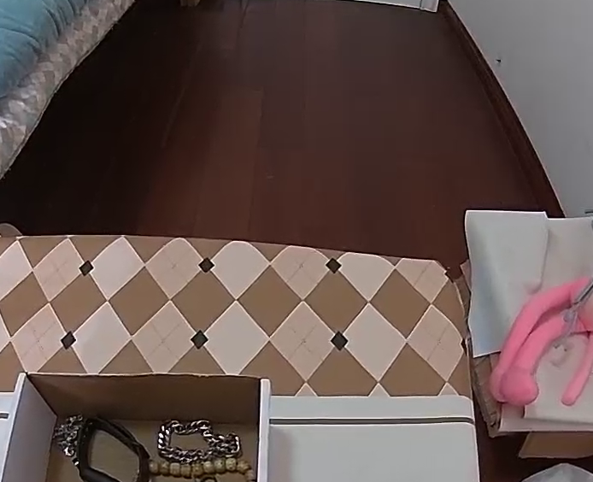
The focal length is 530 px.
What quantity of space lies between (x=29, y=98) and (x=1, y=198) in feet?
1.896

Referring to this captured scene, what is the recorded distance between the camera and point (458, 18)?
6.647 ft

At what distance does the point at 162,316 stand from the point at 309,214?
30.89 inches

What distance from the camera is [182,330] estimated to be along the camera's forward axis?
44.8 cm

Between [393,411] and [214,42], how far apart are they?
1717 mm

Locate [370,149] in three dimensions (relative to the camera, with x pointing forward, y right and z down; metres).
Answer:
(1.412, 0.196, -0.254)

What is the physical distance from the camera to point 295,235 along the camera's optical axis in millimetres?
1169

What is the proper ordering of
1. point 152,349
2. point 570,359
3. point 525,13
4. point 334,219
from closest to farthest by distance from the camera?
1. point 152,349
2. point 570,359
3. point 334,219
4. point 525,13

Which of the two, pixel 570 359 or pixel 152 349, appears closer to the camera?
pixel 152 349

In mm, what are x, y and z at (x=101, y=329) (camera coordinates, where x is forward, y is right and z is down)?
(445, -174, 73)

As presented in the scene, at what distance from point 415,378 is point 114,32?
1.948 metres

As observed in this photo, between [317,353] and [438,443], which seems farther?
[317,353]

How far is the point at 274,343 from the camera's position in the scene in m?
0.444

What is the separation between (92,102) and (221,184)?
60.1 centimetres

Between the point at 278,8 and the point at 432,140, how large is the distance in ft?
3.452

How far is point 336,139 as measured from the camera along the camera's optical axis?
56.18 inches

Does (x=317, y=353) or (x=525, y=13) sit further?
(x=525, y=13)

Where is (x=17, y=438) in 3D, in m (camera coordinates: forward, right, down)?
(0.309, -0.195, 0.126)

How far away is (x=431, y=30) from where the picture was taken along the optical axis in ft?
6.791

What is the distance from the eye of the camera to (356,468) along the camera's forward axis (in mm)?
369

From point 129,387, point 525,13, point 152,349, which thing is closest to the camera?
point 129,387

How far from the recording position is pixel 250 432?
0.383m

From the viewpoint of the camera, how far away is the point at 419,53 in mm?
1883
